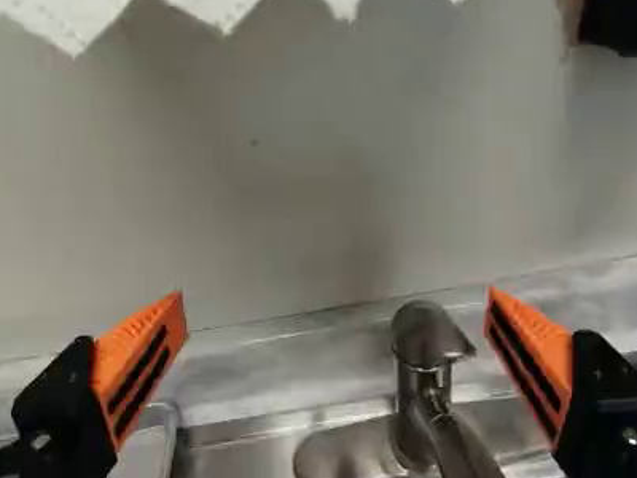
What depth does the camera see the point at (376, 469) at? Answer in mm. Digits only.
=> 376
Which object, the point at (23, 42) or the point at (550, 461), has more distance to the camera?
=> point at (550, 461)
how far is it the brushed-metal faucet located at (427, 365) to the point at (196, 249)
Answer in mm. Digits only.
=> 223
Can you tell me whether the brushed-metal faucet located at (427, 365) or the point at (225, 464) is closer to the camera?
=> brushed-metal faucet located at (427, 365)
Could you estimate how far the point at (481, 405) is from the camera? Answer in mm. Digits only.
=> 405
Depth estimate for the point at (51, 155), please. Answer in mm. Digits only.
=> 292
